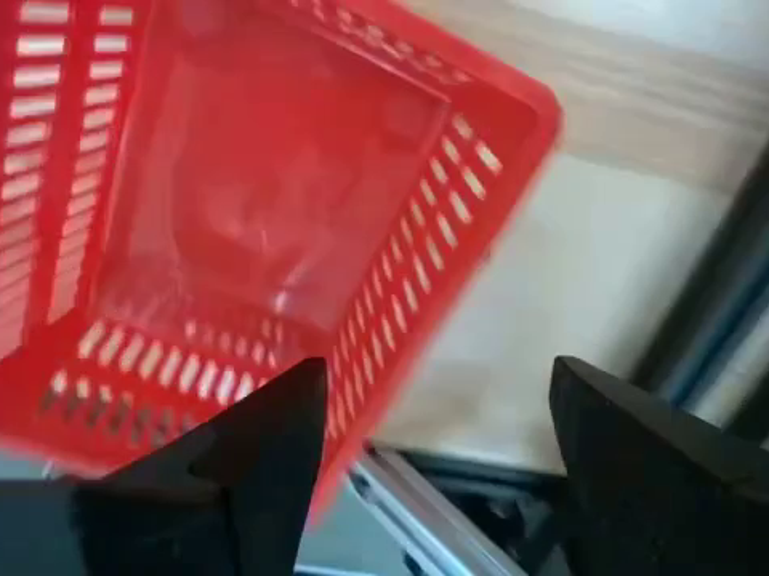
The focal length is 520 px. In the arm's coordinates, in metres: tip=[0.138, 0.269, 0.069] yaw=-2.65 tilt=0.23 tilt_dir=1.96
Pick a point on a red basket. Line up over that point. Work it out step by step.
Red basket: at (239, 167)
Going straight down, the gripper lands at: (426, 259)
Offset right in the image: about -0.062 m
Offset up in the image: about 0.013 m
Image right, in the arm's axes = (cos(yaw), sin(yaw)) = (cos(-2.65), sin(-2.65)) = (-0.882, -0.472)
Image up, in the arm's axes = (-sin(yaw), cos(yaw)) = (0.472, -0.882)
Move = offset right * image right + offset up * image up = -0.062 * (-0.882, -0.472) + 0.013 * (0.472, -0.882) = (0.061, 0.018) m
Target = tip + move = (0.138, 0.269) + (0.061, 0.018) = (0.199, 0.287) m
Distance to move = sqrt(0.061^2 + 0.018^2) = 0.064 m
Already lined up (within 0.02 m)? 0.064 >= 0.02, so no
